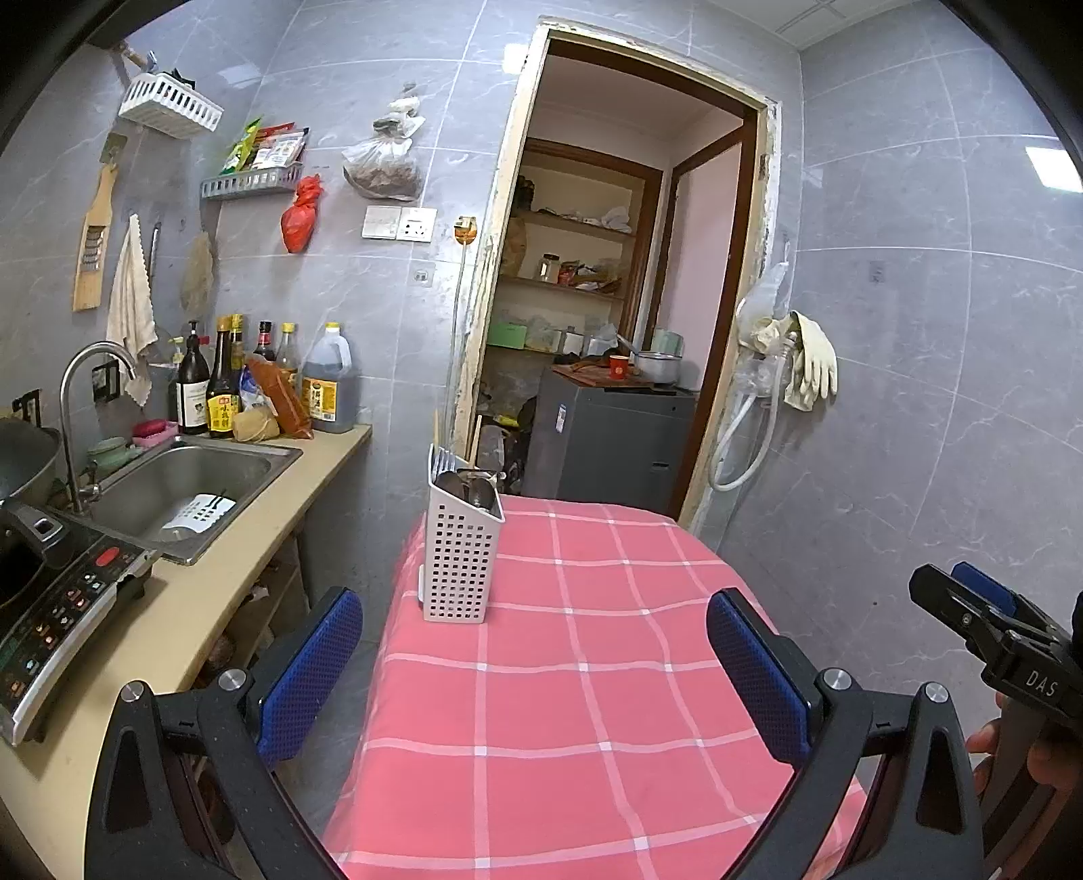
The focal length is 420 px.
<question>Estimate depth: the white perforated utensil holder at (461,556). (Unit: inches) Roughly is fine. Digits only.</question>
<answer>16</answer>
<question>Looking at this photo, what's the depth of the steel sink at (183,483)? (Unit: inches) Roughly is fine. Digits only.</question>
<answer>26</answer>
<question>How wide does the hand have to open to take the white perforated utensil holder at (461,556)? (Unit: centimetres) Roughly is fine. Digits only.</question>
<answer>7</answer>
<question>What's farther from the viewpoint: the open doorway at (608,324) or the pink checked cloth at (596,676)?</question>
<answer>open doorway</answer>
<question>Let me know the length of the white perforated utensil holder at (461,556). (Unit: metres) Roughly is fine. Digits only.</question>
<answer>0.18</answer>
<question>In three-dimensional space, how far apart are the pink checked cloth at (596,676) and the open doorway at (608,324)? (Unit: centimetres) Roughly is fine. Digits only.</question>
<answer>201</answer>
